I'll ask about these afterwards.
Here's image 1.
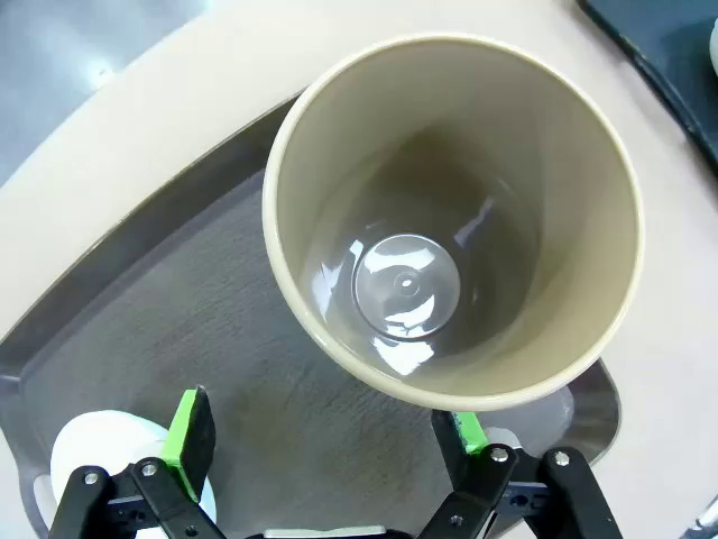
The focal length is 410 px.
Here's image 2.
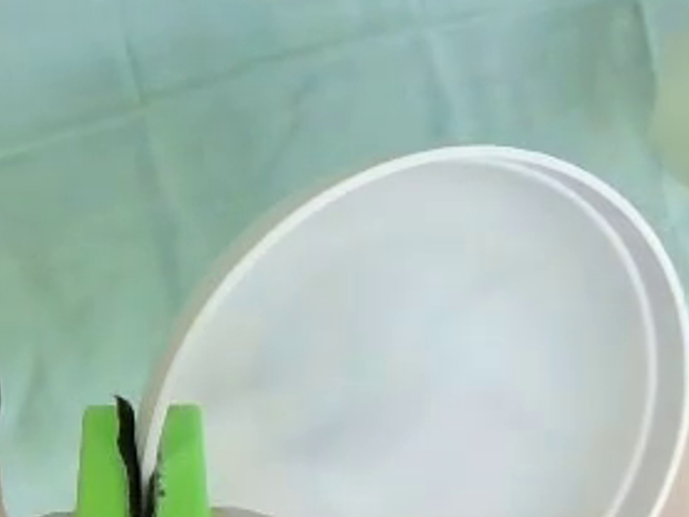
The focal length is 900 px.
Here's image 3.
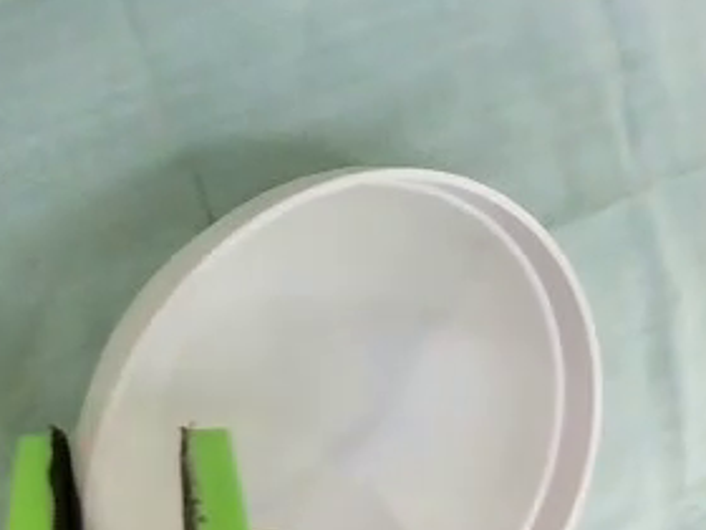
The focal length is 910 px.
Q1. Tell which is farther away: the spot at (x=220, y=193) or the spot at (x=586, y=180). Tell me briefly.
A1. It's the spot at (x=586, y=180).

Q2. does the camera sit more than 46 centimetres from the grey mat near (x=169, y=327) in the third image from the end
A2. No

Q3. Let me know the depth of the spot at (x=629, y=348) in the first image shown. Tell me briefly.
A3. Close to 22.8 centimetres.

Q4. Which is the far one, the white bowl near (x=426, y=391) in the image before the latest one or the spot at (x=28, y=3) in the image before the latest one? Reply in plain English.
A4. Farther: the spot at (x=28, y=3) in the image before the latest one

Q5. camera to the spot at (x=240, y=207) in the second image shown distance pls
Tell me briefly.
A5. Approximately 32.7 centimetres.

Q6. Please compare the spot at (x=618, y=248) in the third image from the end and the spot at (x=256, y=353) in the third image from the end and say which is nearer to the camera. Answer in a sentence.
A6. The nearer one is the spot at (x=618, y=248) in the third image from the end.

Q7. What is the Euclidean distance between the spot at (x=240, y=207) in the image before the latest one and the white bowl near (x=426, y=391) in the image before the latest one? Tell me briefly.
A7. Roughly 15.1 centimetres.

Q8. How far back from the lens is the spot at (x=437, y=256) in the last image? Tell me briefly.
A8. I'd say 18.5 centimetres.

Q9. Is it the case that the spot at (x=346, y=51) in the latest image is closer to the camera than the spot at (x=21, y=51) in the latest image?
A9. No

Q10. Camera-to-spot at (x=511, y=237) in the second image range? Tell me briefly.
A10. It's about 18.5 centimetres away.

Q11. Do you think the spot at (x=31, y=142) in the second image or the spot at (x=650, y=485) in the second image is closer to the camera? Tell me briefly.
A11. The spot at (x=650, y=485) in the second image.

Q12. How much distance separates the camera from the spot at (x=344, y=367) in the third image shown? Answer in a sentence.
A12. The spot at (x=344, y=367) in the third image shown sits about 19.0 centimetres away.

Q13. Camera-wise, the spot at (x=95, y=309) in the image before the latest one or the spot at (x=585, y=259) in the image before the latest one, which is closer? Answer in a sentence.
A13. The spot at (x=585, y=259) in the image before the latest one is closer.

